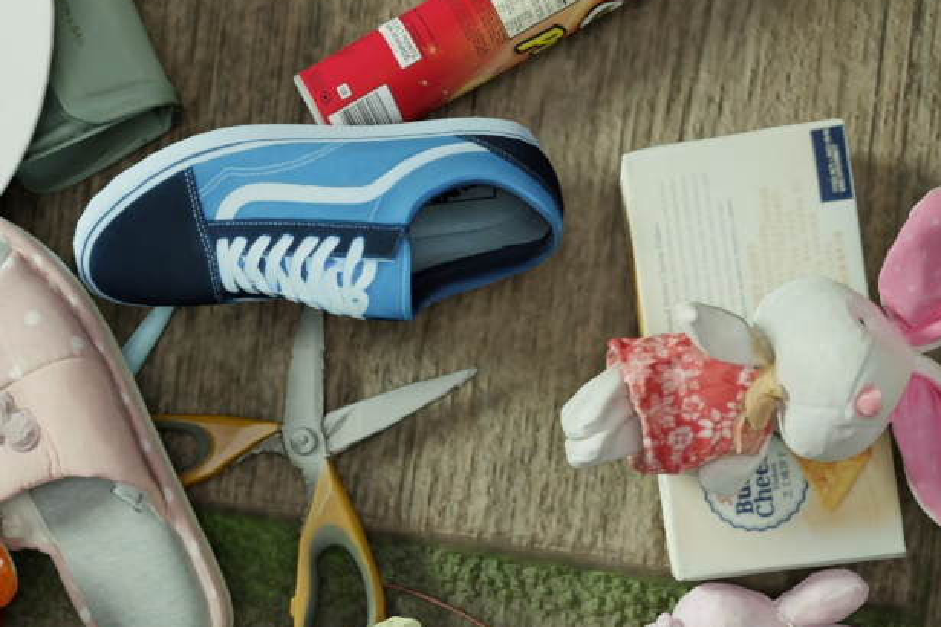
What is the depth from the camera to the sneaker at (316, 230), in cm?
67.4
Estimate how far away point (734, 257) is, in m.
0.65
